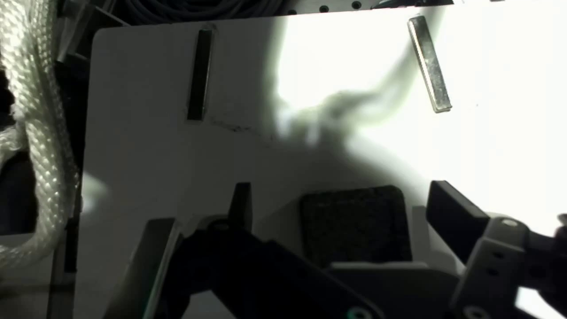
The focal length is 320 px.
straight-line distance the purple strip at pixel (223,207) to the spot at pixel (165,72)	not visible
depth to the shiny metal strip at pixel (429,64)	0.194 metres
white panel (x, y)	(142,168)
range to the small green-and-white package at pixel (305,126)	can't see any small green-and-white package
